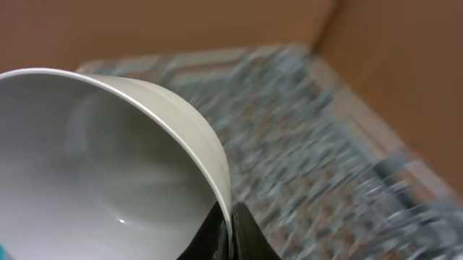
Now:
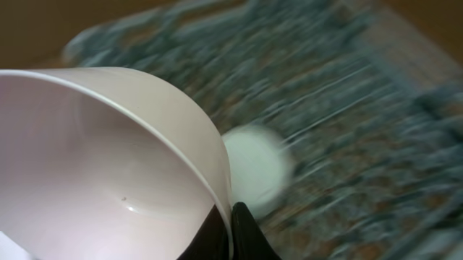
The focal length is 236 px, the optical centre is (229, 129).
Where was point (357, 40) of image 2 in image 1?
[325, 109]
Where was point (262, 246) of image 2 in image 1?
on the gripper
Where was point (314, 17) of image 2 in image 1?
[291, 86]
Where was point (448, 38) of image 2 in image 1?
[395, 119]
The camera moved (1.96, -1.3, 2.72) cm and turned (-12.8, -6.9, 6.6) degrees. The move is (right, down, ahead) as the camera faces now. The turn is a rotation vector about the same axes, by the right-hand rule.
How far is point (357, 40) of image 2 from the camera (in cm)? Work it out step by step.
Match in image 1: (325, 109)
Lens distortion: small
Without the rotation = (325, 109) rotated by (12.8, 6.9, -6.6) degrees = (360, 37)
Shift in x = 360 - 357 = 3 px, too small to triangulate
Depth: about 44.4 cm
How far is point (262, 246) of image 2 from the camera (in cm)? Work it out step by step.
Match in image 1: it moves with the camera, so can't triangulate
Depth: about 6.0 cm
